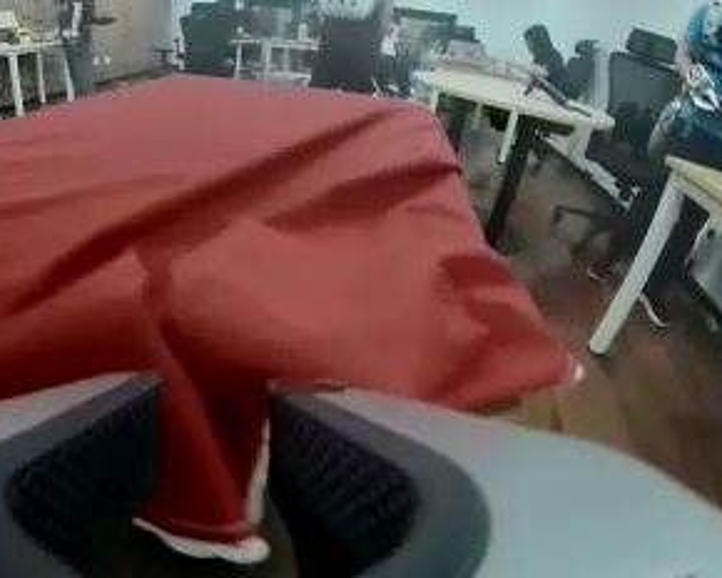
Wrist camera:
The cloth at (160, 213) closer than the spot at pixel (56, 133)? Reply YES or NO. YES
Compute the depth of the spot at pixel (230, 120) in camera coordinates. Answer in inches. Roughly 23.1 inches
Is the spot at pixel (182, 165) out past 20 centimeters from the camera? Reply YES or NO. YES
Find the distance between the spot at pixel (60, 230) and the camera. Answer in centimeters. Roughly 25.1 centimeters
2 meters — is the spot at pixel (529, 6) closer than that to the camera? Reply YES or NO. NO
